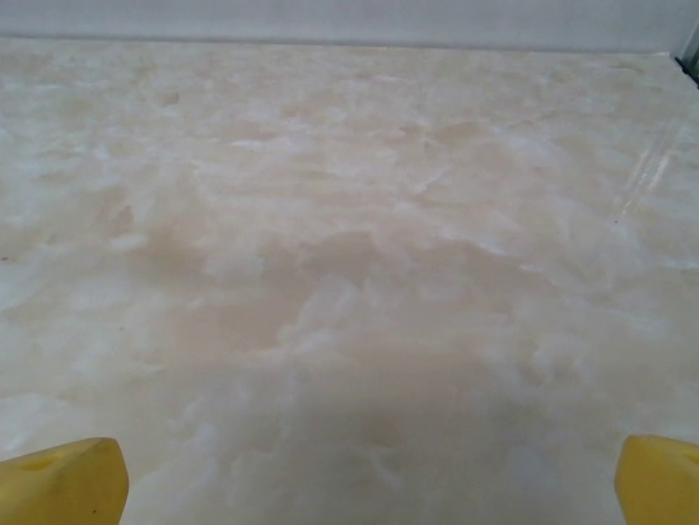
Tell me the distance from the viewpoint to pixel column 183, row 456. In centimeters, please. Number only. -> 17.4
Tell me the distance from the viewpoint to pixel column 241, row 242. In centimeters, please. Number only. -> 24.6
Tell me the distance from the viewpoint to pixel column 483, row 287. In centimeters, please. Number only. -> 22.9
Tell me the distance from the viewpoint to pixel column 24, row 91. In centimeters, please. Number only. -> 34.0
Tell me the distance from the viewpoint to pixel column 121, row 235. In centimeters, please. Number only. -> 24.9
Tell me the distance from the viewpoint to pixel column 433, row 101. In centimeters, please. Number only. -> 34.0
